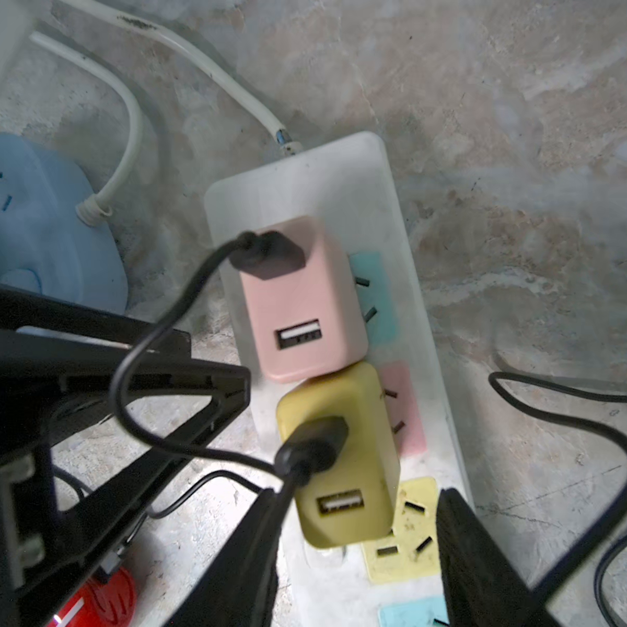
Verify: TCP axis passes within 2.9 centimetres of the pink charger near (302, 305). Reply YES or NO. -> NO
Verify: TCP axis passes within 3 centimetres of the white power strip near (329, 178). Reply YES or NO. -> NO
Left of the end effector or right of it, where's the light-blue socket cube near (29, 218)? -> left
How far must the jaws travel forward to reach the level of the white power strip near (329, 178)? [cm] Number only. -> 8.6
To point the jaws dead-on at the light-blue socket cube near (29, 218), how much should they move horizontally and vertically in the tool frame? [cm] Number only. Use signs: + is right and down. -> (-14.3, -5.2)
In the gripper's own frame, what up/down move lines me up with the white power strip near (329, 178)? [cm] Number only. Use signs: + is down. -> -6.9
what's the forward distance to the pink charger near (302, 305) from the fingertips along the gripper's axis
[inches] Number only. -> 0.8
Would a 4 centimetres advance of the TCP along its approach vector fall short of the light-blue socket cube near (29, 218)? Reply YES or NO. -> YES
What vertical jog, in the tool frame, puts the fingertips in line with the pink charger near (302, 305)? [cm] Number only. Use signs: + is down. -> -4.7
